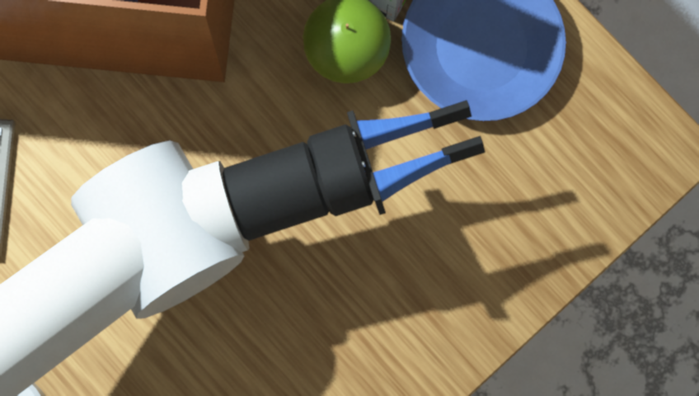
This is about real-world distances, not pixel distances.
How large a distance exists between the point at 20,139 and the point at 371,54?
0.345m

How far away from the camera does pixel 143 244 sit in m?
1.278

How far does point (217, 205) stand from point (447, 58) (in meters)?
0.307

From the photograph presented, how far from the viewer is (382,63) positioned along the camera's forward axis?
1432mm

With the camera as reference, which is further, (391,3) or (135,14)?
(391,3)

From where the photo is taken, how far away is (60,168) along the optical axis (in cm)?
145.4

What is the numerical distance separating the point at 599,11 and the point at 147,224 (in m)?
1.274

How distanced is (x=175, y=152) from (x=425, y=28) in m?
0.295

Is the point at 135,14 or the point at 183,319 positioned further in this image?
the point at 183,319

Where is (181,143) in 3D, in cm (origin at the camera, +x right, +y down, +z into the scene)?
(-16.0, -5.1, 145.9)

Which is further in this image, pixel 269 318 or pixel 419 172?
pixel 269 318

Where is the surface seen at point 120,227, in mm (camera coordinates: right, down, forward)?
(-191, 24, 1281)

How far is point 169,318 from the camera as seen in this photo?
4.694 feet

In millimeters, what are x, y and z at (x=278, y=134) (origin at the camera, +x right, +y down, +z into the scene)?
(-68, -61, 1462)

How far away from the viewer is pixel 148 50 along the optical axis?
138.2 cm

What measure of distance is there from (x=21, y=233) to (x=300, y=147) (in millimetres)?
307

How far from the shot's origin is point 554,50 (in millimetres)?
1458

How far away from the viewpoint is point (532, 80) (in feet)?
4.789

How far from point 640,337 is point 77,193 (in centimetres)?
121.3

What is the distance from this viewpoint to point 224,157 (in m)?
1.458

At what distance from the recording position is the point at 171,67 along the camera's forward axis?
1433 millimetres
